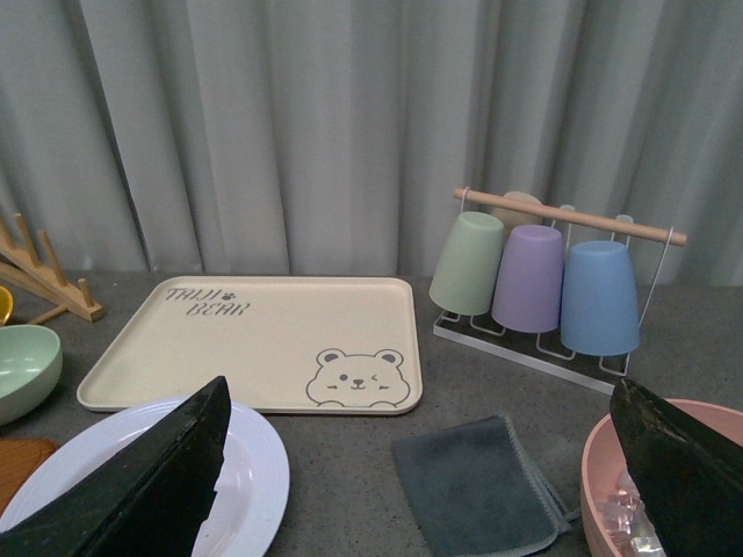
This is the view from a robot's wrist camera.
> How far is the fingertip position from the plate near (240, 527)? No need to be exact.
13 inches
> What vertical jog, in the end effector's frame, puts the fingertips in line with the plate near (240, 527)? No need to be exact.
down by 11 inches
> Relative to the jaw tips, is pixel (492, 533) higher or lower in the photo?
lower
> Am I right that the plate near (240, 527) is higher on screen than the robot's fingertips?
no
